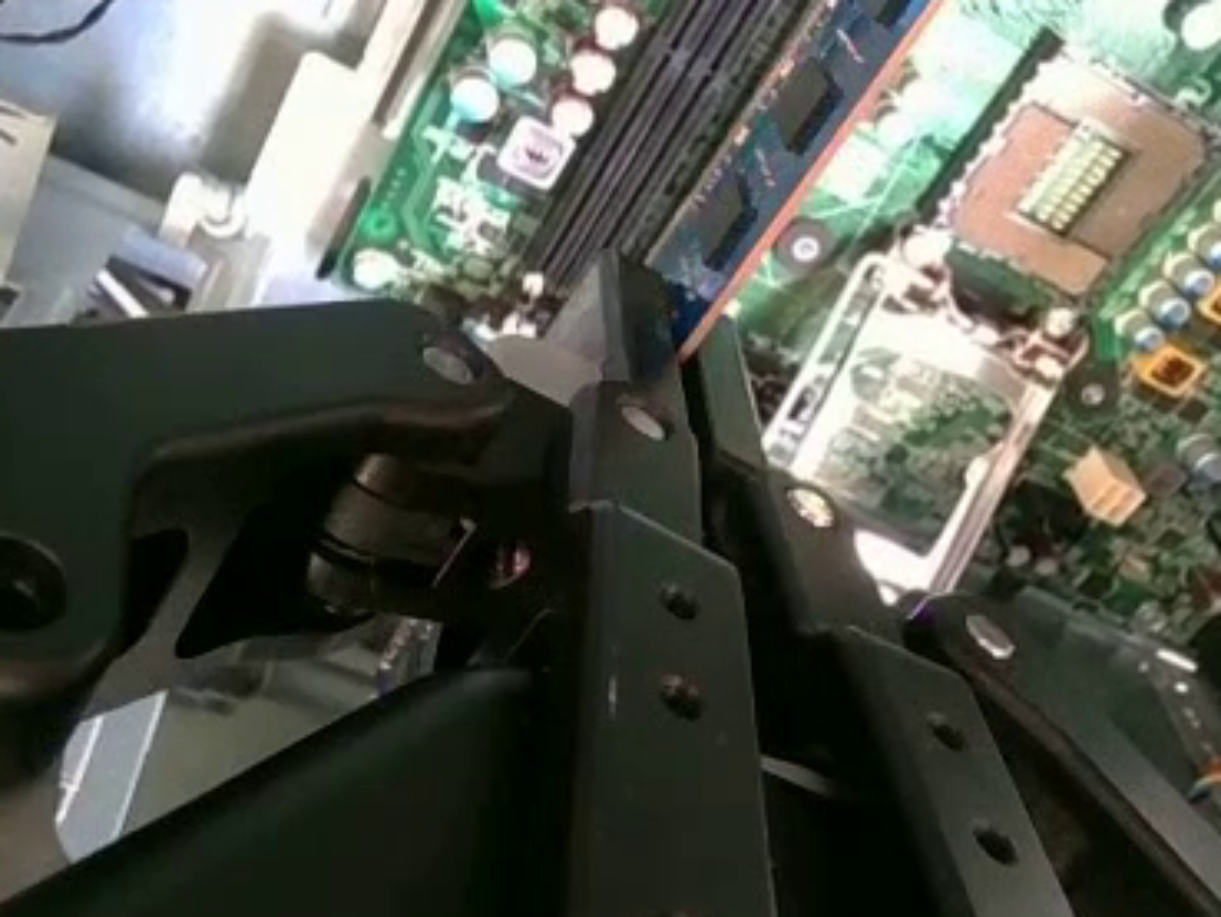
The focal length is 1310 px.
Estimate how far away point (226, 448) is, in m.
0.088
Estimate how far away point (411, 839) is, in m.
0.071
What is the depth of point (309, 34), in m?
0.249
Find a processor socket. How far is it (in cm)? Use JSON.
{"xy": [1067, 183], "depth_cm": 25.5}
